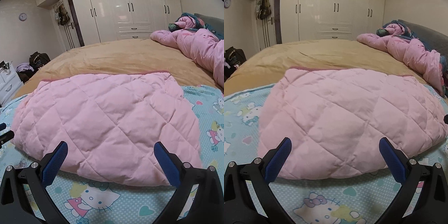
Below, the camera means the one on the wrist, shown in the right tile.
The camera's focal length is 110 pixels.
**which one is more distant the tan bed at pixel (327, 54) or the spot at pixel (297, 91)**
The tan bed at pixel (327, 54), by depth.

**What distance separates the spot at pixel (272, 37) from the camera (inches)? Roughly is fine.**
71 inches from the camera.

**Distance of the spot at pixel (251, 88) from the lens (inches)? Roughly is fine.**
About 15 inches from the camera.

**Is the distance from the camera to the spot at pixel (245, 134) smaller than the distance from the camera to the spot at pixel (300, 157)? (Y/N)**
N

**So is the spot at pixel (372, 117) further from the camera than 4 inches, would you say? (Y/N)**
Y

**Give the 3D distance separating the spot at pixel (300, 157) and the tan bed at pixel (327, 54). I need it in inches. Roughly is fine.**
I'd say 30 inches.

